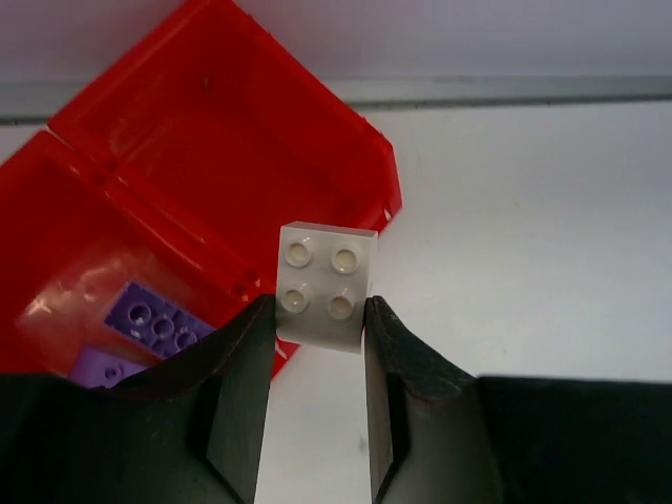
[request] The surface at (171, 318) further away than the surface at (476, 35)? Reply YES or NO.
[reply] NO
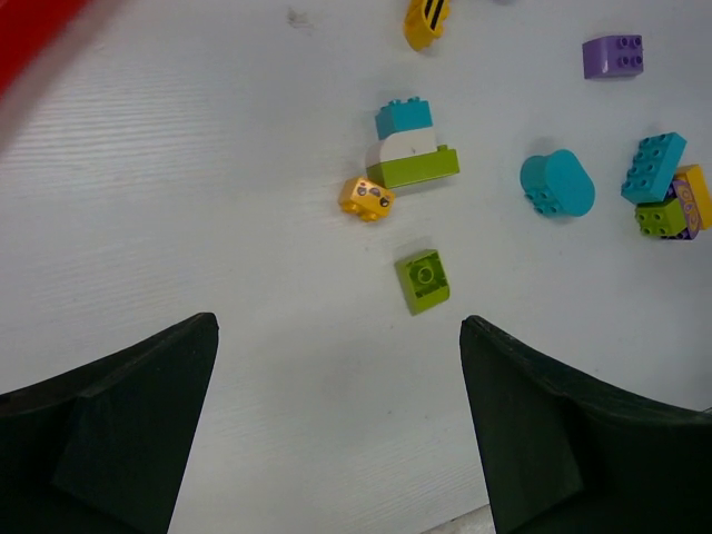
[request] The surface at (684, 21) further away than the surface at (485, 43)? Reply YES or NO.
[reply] YES
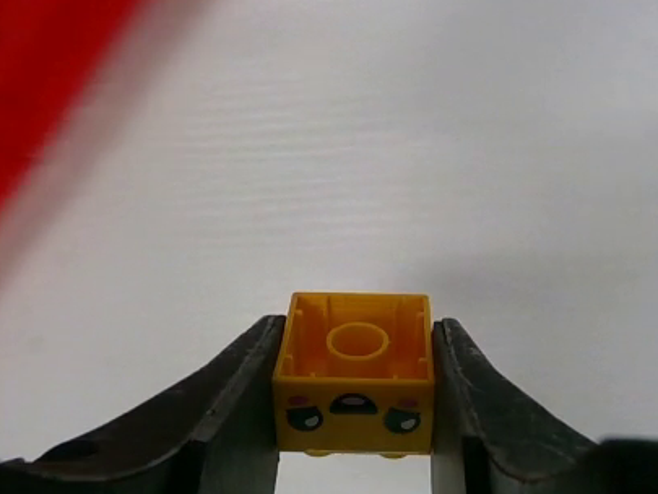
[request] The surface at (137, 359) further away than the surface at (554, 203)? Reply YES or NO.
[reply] YES
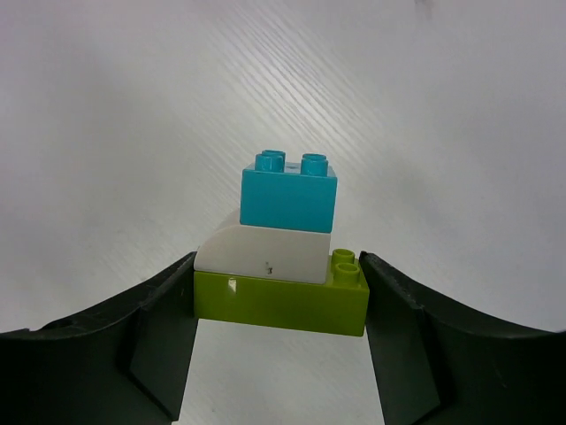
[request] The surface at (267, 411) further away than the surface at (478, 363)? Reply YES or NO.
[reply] YES
